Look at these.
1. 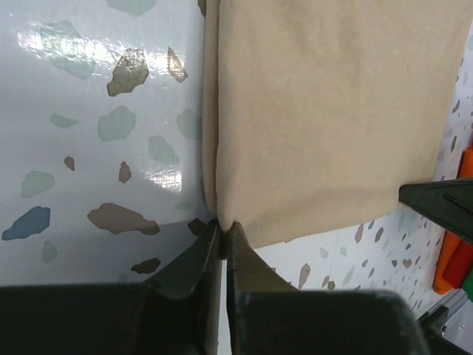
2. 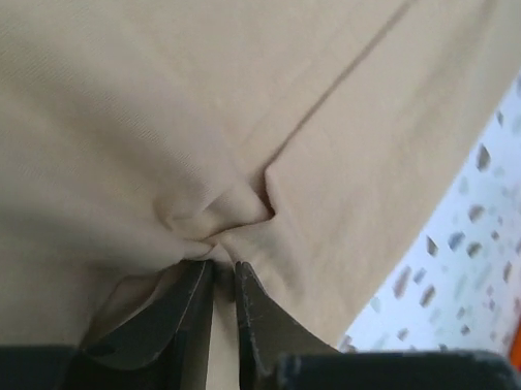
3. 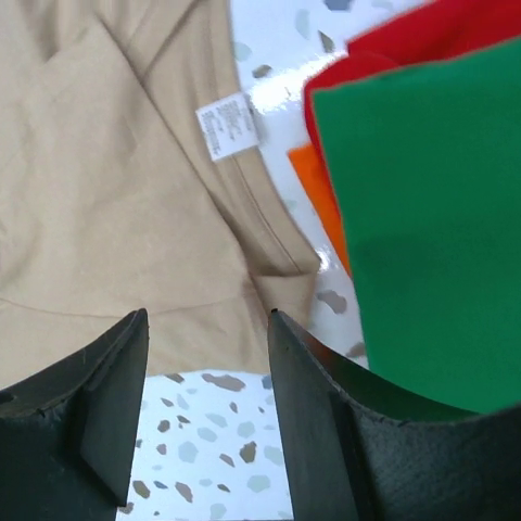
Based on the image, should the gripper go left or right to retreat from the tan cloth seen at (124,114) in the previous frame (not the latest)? right
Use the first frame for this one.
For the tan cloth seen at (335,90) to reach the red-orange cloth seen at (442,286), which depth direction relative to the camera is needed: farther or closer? farther
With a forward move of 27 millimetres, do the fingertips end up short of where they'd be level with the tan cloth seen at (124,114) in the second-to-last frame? no
